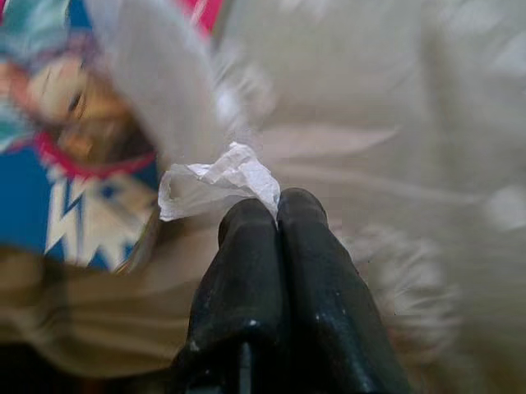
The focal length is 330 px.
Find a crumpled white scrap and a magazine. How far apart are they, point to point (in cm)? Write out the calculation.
Crumpled white scrap: pixel (223, 176), depth ≈ 11.5 cm
Magazine: pixel (74, 164), depth ≈ 12.3 cm
Offset across the image ≈ 5.6 cm
Depth offset = 12.3 − 11.5 = 0.8 cm
Straight-line distance = √(offset across the image² + depth offset²) = √(5.6² + 0.8²) = 5.7 cm
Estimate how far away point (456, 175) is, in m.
0.163
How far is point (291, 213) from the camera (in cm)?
8.0
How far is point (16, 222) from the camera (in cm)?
11.7
